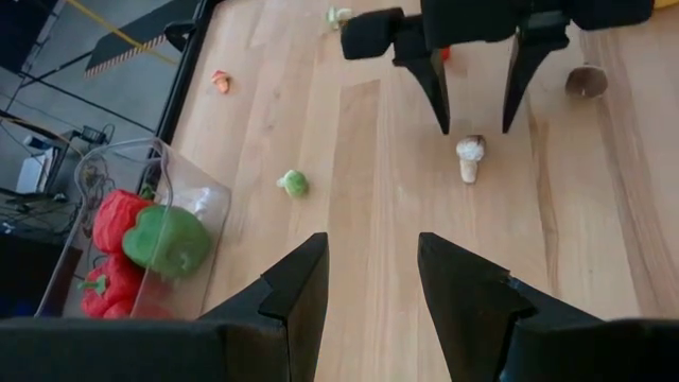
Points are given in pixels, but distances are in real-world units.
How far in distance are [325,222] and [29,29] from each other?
5128mm

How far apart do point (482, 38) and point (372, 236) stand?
0.614ft

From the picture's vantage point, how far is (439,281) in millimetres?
90

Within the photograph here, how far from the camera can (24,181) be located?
2.497m

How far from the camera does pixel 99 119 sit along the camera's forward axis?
9.188 ft

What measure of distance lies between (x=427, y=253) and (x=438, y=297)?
14mm

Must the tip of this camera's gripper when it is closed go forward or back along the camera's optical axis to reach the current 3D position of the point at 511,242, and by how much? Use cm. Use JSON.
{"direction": "forward", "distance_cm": 15.3}

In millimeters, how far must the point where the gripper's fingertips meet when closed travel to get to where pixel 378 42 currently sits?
190

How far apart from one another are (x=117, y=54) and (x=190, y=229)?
368.0 cm

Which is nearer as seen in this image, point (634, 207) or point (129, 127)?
point (634, 207)

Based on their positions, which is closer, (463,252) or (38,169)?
(463,252)

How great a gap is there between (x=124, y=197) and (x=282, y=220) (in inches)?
7.76

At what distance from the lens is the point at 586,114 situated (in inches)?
10.72

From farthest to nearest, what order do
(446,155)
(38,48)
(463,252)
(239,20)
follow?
1. (38,48)
2. (239,20)
3. (446,155)
4. (463,252)

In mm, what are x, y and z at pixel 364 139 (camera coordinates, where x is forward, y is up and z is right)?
(366, 58, 24)

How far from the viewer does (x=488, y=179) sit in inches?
11.39

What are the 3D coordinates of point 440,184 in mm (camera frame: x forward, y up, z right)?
(308, 9, 88)

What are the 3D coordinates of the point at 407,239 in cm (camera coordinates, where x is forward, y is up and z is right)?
(30.2, -3.9, 5.8)

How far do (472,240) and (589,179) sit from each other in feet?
0.313

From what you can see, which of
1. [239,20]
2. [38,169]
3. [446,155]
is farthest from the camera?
[38,169]

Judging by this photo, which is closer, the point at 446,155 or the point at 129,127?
the point at 446,155

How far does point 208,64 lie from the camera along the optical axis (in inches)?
22.83

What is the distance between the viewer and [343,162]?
36.8cm

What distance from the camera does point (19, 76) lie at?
3.655 meters

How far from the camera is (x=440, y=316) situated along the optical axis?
9.0cm

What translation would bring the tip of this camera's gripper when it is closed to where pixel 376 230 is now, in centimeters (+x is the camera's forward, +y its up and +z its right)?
(21.0, -1.5, 2.1)

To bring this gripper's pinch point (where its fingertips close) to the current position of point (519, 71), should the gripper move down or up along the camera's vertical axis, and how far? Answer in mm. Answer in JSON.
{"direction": "up", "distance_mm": 105}
